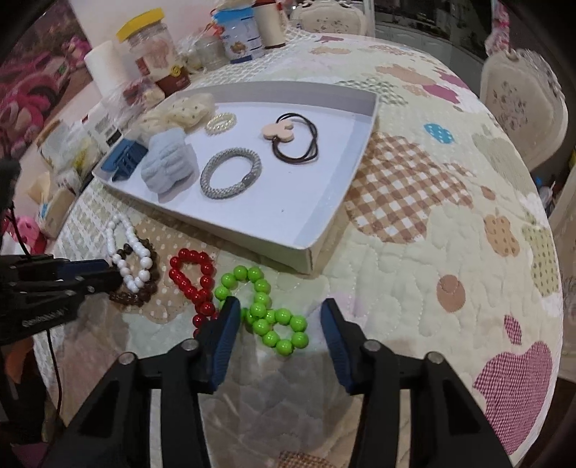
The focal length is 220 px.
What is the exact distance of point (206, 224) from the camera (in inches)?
5.33

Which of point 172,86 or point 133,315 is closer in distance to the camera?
point 133,315

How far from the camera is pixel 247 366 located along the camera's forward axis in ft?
0.384

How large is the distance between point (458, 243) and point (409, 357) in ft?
0.363

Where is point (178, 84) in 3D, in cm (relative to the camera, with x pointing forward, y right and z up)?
(38.9, -24.3, 39.5)

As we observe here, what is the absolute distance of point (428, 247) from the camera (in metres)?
0.129

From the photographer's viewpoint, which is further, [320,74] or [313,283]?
[320,74]

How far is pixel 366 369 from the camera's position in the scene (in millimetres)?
66

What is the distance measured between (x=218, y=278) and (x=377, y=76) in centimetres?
40.7

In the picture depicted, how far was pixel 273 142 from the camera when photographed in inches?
7.73

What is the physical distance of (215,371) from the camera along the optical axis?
2.72 inches

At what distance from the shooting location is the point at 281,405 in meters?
0.103

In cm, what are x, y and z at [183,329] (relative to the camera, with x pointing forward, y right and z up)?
(13.4, -6.5, -5.7)

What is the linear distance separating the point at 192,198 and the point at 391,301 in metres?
0.181

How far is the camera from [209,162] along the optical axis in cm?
19.4

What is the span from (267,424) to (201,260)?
0.386 feet

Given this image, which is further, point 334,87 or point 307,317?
point 334,87

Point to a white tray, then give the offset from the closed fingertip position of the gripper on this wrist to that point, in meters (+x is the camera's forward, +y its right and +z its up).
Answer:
[252,238], offset (-0.006, -0.015, 0.040)
